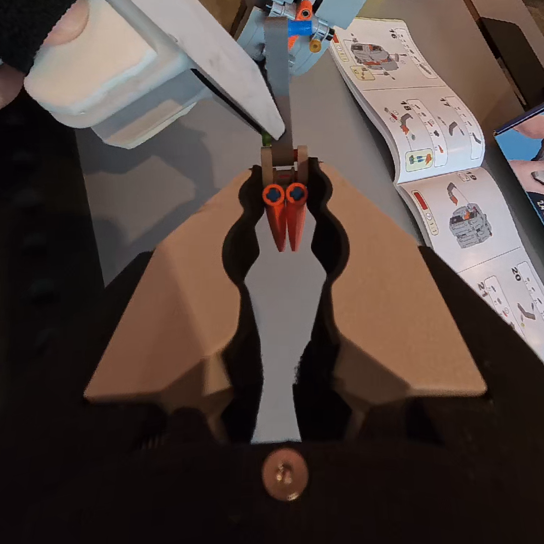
Kindly provide the distance between the open instruction booklet located at column 434, row 124 and the long grey beam located at column 276, row 68. Answer in centimetres. Number only.
=> 25.5
camera to the long grey beam located at column 276, row 68 distance pls
Answer in centimetres. Number only.
=> 12.1
Depth check: is point column 27, row 240 in front of point column 237, row 256 from the camera's point of view? True or false?
=> False
What's the camera's distance to the open instruction booklet located at column 434, row 124 in centimetres? Number only.
=> 32.1
How far does the camera sit from point column 152, row 47 in centimetres? Number only.
=> 11.5
